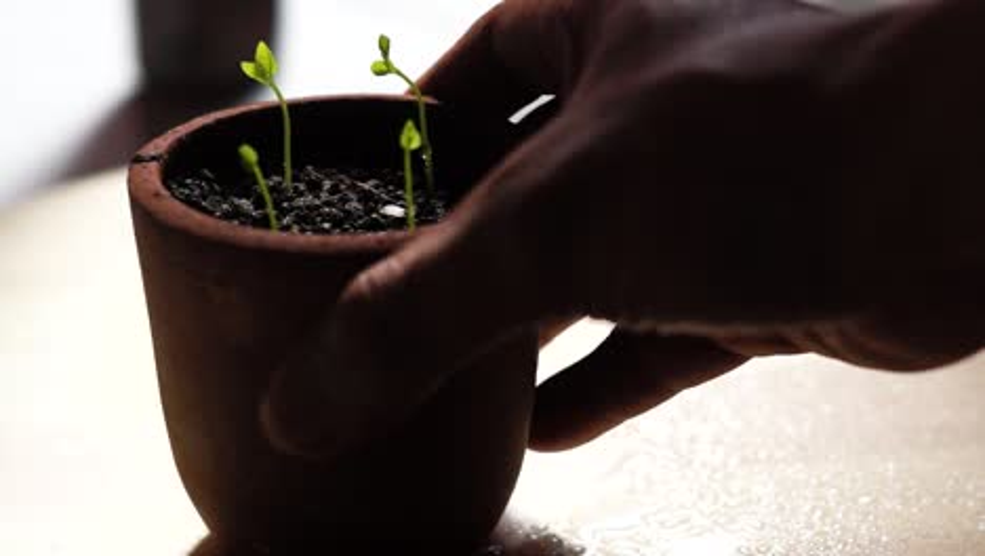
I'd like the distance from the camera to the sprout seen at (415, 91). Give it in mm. The depth is 327 millimetres.
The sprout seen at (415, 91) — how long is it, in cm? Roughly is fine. 3 centimetres end to end.
